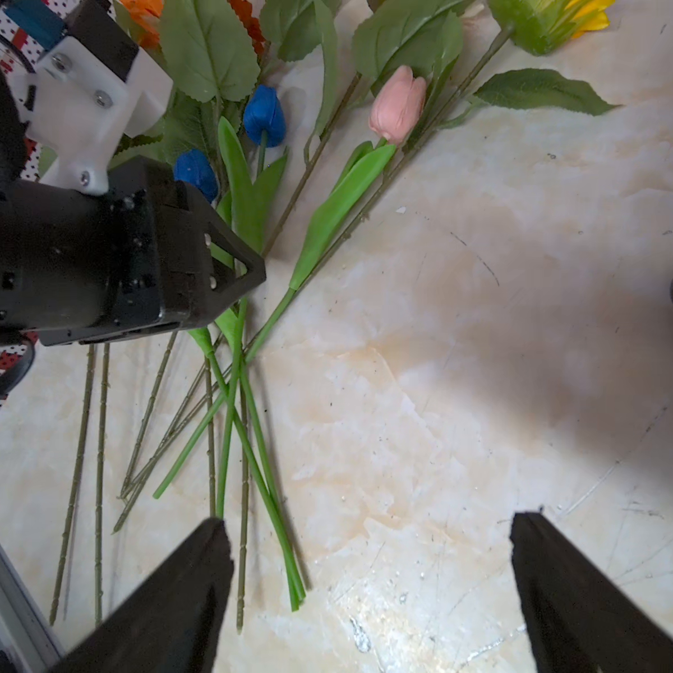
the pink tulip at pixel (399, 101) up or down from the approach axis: Up
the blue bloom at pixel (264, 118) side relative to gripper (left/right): Left
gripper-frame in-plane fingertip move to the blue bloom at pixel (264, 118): Left: 8.6 centimeters, then up: 9.6 centimeters
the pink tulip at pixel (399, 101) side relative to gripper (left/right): Right
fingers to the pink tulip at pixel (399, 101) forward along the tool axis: 22.9 centimeters
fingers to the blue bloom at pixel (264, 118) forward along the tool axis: 28.1 centimeters
